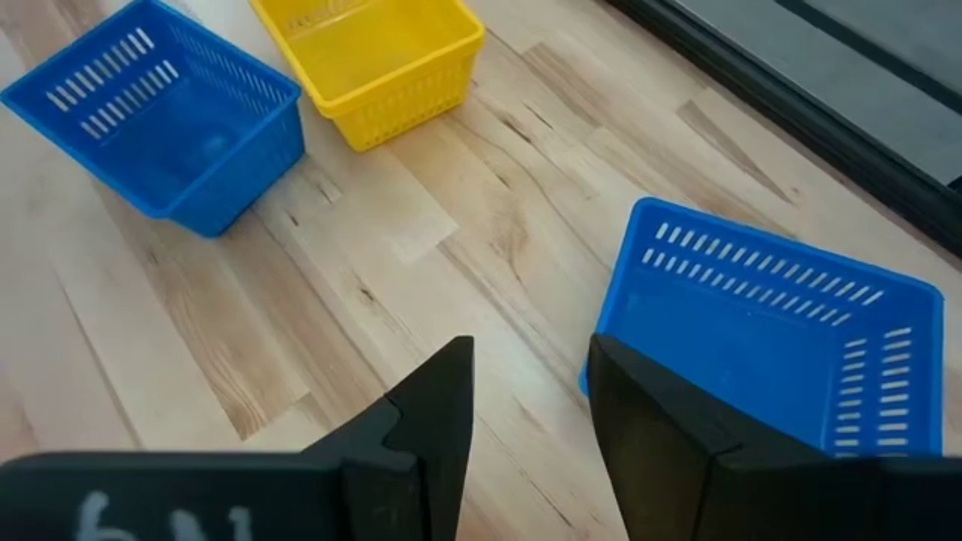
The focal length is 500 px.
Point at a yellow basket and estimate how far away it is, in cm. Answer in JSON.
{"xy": [379, 53], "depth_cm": 38.3}
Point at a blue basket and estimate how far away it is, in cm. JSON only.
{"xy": [158, 104], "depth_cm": 37.1}
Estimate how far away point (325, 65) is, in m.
0.38
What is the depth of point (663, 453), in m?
0.07
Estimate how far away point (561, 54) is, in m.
0.39
